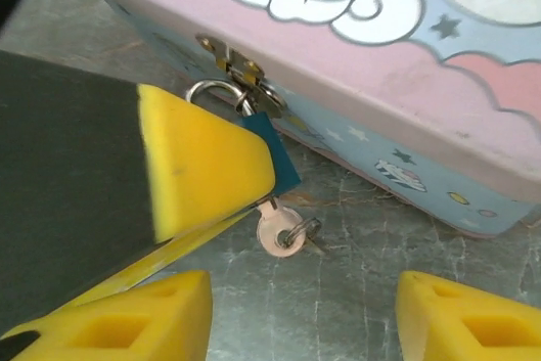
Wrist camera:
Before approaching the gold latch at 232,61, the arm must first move 21 millimetres to the left and 43 millimetres up.
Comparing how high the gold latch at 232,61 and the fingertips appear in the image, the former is higher.
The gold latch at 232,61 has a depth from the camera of 113 millimetres.
